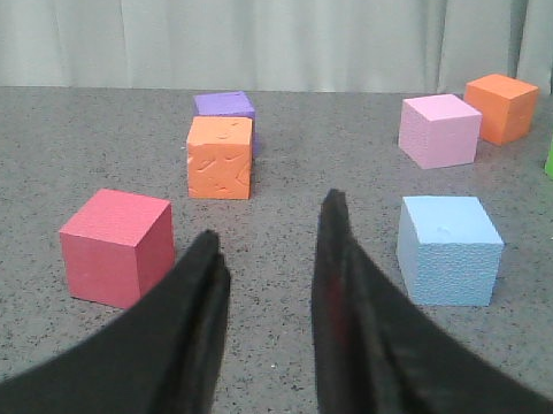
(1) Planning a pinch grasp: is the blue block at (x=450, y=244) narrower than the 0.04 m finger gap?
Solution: Nope
